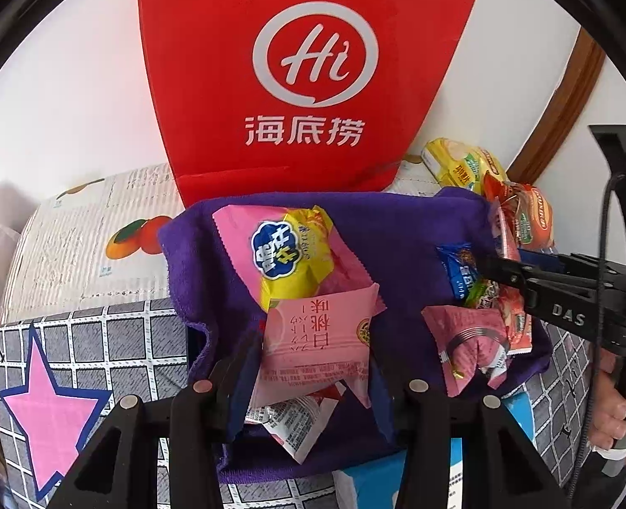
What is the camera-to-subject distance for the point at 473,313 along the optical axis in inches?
6.53

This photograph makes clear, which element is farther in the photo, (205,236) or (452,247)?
(452,247)

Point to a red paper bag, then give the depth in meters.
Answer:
(308, 85), 0.152 meters

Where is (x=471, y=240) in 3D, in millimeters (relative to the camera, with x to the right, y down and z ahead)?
(185, -20, 260)

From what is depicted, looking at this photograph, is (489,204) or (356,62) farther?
(489,204)

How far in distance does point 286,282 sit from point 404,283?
11.9cm

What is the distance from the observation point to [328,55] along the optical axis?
13.3 cm

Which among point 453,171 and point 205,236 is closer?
point 205,236

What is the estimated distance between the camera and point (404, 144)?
0.728 feet

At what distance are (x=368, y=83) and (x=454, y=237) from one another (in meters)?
0.188

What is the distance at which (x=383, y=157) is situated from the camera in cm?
23.0

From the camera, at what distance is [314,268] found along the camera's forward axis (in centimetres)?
15.9

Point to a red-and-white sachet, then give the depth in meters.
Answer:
[300,424], 0.122 meters

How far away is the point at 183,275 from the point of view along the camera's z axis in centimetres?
16.3

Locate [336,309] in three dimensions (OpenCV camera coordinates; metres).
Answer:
(0.011, 0.024, 0.111)

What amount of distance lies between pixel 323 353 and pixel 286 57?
0.173m

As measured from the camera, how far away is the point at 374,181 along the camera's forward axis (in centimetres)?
26.0

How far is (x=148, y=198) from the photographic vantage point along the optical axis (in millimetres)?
244

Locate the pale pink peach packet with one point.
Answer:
(319, 340)

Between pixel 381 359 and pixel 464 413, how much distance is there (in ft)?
0.122
